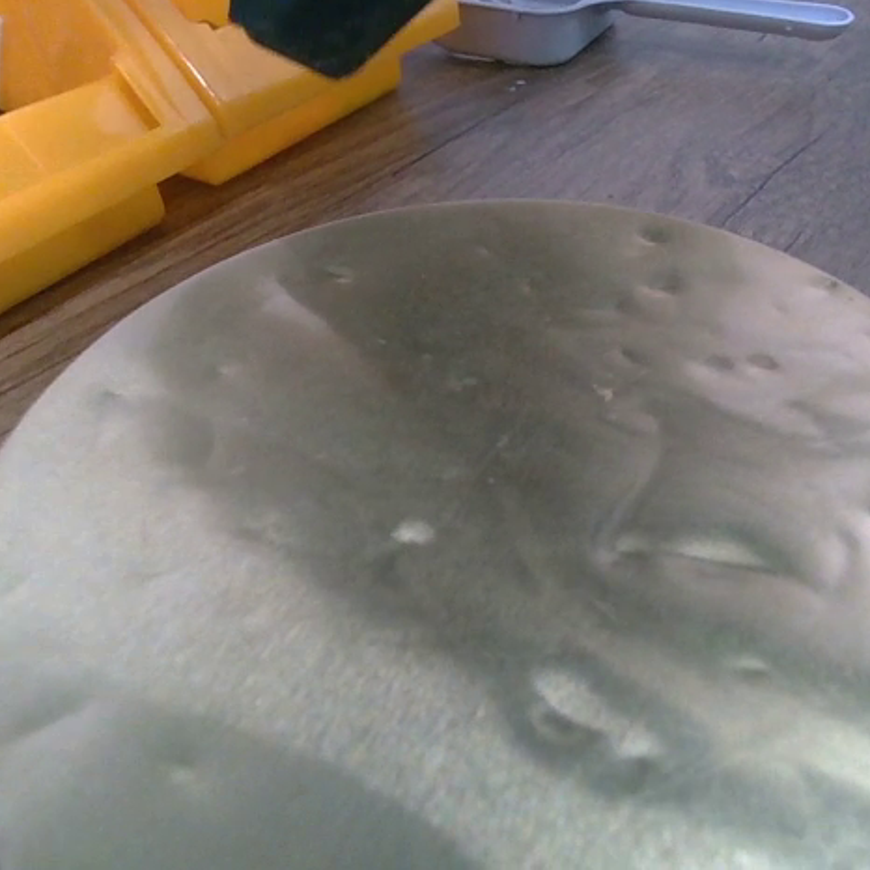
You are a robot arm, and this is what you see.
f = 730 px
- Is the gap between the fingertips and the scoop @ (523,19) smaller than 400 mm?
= Yes.
